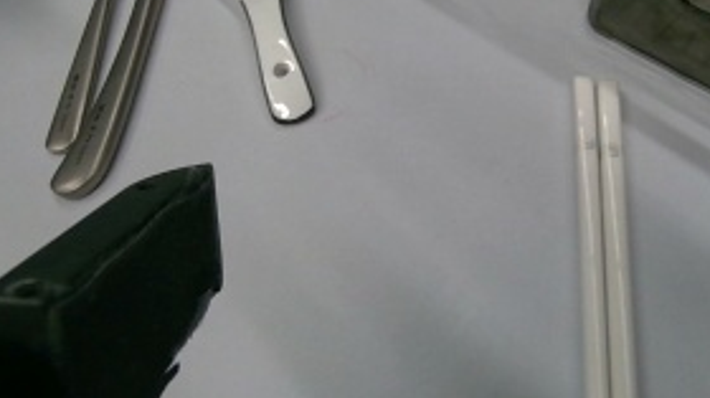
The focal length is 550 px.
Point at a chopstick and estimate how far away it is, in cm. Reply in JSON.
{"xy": [599, 148], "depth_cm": 19.1}
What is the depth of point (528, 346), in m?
0.156
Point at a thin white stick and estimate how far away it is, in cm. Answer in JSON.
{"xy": [594, 330], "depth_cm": 15.6}
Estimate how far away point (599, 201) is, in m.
0.180
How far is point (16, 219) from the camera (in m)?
0.201
